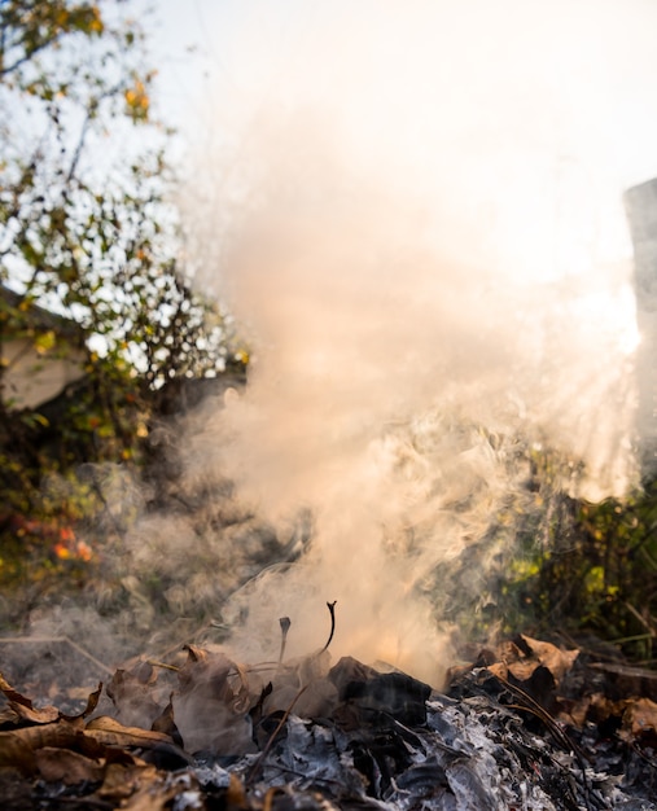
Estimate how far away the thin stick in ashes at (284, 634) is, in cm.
91.6
